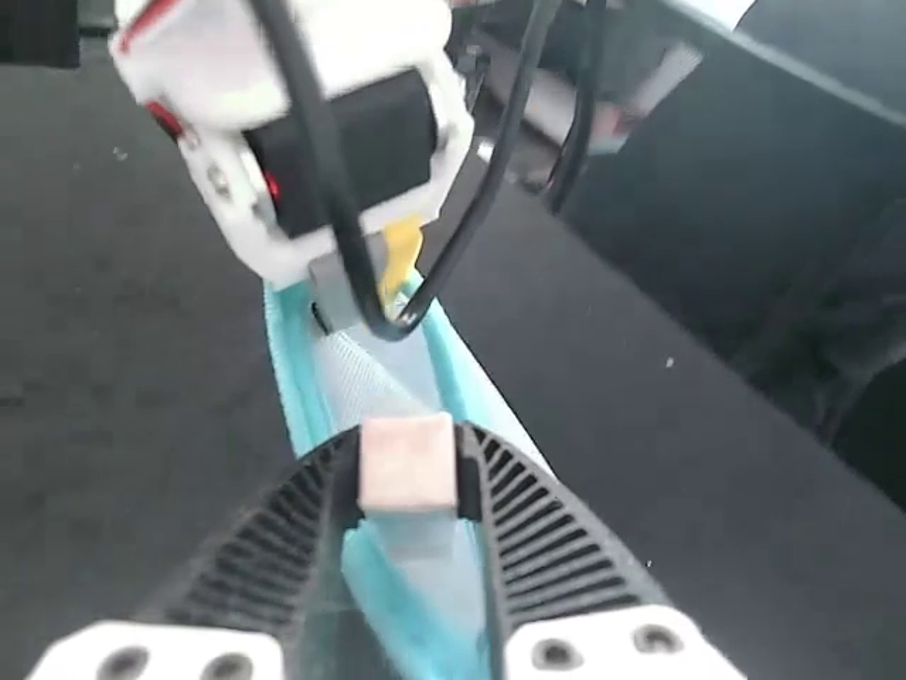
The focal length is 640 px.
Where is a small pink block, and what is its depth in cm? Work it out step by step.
Pixel: (406, 456)
Edges: (360, 466), (454, 462)
Span in pixels = sqrt((454 - 360)**2 + (466 - 462)**2) = 94 px
Actual span ~ 1.7 cm
Depth = focal length * actual span / span in pixels = 640 * 1.7 / 94 = 11.6 cm
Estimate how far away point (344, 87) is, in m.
0.104
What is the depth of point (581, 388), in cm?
38.4
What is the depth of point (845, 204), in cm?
58.9
